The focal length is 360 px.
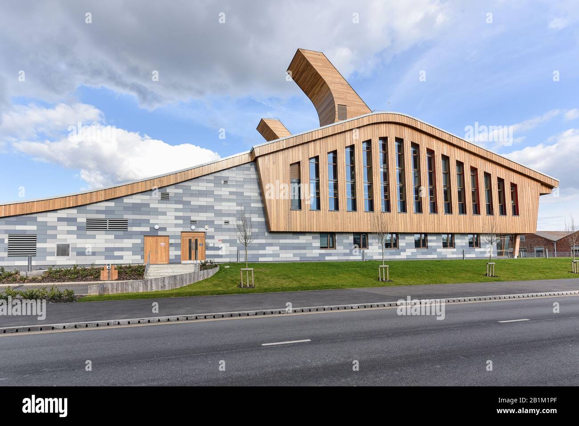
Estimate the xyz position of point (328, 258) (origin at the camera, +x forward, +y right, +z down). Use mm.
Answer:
(33594, 3682, 4313)

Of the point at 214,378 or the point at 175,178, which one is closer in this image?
the point at 214,378

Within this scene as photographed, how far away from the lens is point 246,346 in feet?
26.0

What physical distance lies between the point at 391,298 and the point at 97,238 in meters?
23.0

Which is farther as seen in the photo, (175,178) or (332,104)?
(332,104)

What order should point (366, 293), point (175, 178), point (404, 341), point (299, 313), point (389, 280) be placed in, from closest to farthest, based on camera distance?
1. point (404, 341)
2. point (299, 313)
3. point (366, 293)
4. point (389, 280)
5. point (175, 178)

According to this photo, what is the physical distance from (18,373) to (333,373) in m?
5.56

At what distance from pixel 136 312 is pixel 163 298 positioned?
3881 mm

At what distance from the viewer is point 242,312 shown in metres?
12.4

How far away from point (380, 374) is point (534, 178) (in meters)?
46.1

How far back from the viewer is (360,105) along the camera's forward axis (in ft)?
128

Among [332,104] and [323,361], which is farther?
[332,104]

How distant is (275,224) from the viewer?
3166 centimetres

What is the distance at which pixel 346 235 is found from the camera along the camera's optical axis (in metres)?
34.5

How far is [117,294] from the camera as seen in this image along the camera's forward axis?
17.5 metres

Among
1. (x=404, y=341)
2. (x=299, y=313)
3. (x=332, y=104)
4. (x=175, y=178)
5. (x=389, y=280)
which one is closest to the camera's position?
(x=404, y=341)

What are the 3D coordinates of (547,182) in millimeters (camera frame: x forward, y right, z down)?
(42750, 31031, -3722)

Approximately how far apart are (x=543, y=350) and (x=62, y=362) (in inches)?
386

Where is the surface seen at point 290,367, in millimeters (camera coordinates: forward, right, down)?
(6398, 20, 2785)

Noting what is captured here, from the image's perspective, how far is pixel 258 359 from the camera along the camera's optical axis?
6.96 metres

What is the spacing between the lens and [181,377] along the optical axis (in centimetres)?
598

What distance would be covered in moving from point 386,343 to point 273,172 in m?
25.2

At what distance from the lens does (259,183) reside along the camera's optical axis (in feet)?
107
